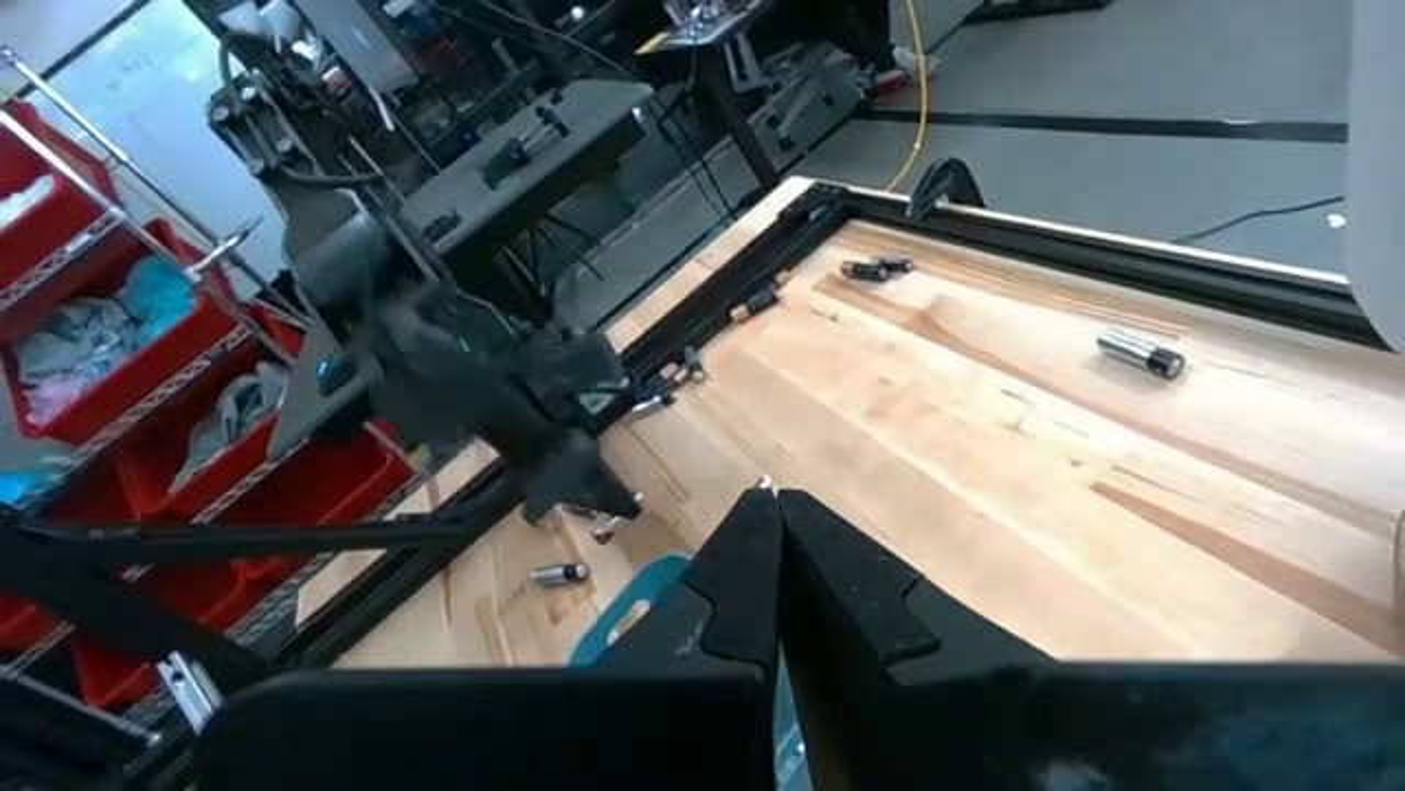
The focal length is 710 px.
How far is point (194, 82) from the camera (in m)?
2.490
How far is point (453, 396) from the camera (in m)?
0.404
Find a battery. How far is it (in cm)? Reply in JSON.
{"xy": [1125, 348], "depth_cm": 42.2}
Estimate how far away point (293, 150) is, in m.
0.471
